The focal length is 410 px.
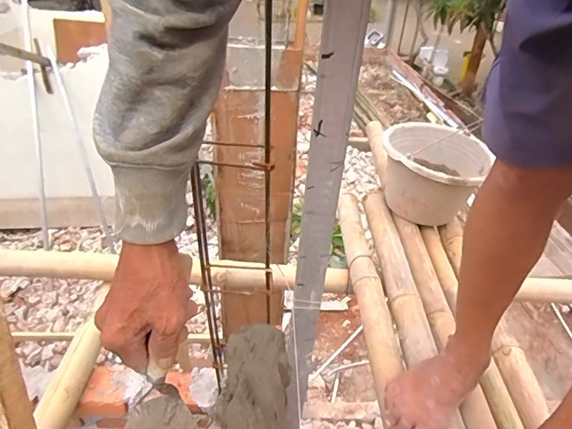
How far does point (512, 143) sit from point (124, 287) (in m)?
0.431

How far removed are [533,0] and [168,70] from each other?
368 mm

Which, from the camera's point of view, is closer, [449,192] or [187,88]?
[187,88]

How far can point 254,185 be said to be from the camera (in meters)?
1.927

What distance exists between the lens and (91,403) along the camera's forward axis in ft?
2.800

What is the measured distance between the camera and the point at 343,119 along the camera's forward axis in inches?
15.27

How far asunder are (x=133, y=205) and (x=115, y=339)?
115mm

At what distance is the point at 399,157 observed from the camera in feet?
3.431

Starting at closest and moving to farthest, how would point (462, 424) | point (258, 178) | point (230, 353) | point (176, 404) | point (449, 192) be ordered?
point (176, 404)
point (230, 353)
point (462, 424)
point (449, 192)
point (258, 178)

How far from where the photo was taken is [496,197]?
515 millimetres

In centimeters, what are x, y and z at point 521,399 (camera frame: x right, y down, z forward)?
(44.7, 35.2, 78.4)

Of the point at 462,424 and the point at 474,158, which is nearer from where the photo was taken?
the point at 462,424

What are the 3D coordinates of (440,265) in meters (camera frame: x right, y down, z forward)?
(0.397, 0.131, 1.056)

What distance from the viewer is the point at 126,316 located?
0.347 meters

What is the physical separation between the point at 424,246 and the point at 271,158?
0.688m

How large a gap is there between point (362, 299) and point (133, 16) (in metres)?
0.767

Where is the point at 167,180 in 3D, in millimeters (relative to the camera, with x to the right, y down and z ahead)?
(-97, -28, 335)

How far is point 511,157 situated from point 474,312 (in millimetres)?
281

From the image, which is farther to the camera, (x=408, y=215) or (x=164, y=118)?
(x=408, y=215)

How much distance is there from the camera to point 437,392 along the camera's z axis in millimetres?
687

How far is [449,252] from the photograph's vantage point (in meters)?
1.112

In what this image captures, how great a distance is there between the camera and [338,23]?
0.338 metres

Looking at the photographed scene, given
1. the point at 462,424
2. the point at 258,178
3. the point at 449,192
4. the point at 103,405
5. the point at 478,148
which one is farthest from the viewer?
the point at 258,178
